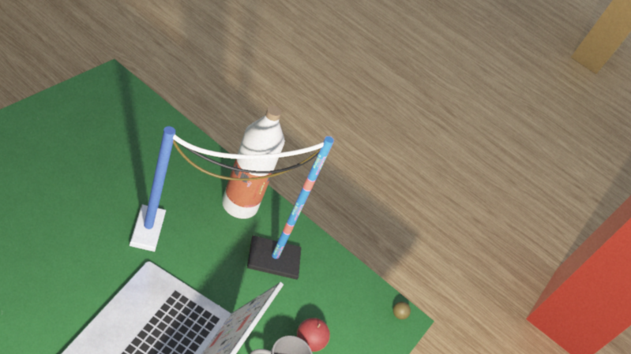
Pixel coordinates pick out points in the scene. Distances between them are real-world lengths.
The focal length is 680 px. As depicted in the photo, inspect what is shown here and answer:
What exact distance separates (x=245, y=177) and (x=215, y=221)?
14.5 centimetres

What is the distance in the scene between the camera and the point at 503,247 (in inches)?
107.07

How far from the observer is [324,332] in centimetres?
140.1

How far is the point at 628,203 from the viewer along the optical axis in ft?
7.623

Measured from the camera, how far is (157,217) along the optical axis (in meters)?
1.517

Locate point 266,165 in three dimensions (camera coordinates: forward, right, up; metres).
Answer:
(1.482, -0.106, 0.024)

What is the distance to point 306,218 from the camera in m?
1.669

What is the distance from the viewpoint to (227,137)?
8.687ft

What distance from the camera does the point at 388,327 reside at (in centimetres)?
153.1

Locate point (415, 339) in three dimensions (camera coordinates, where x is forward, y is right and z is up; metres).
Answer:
(1.533, 0.225, -0.365)

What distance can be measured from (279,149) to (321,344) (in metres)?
0.417

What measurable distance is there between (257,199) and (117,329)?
0.429 metres

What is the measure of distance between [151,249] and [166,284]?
0.095 meters

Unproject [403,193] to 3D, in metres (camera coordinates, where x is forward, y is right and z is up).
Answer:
(2.746, 0.354, -0.067)

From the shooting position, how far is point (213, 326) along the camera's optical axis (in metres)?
1.383

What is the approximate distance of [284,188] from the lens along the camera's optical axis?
2.562 meters

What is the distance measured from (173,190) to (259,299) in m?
0.421
